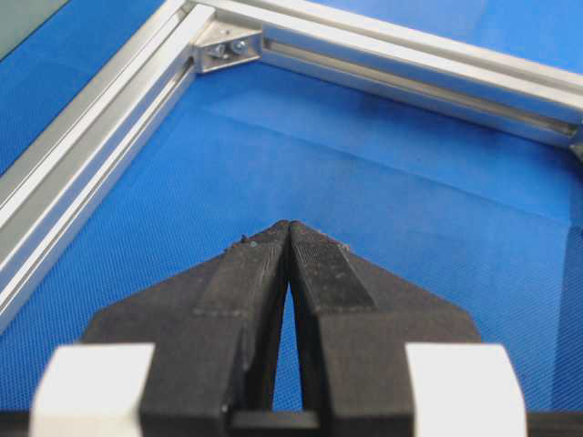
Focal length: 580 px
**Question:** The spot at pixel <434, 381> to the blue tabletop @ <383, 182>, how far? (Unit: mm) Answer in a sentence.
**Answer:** My estimate is 229 mm.

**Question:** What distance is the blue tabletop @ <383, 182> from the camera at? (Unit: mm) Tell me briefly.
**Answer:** Roughly 287 mm from the viewpoint.

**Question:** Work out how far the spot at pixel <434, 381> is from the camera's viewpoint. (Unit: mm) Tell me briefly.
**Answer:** Approximately 63 mm.

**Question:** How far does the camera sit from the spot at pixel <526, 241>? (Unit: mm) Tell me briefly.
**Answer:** Somewhere near 269 mm.

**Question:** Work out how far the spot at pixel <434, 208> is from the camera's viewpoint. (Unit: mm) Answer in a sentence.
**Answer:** That's 279 mm.

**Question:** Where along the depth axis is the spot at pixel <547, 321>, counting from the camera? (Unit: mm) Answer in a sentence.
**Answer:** The spot at pixel <547, 321> sits about 244 mm away.

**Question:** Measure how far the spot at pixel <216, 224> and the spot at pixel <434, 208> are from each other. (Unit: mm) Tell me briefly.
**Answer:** Estimated: 105 mm.

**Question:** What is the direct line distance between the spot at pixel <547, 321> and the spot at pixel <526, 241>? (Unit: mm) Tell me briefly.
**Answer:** Close to 41 mm.

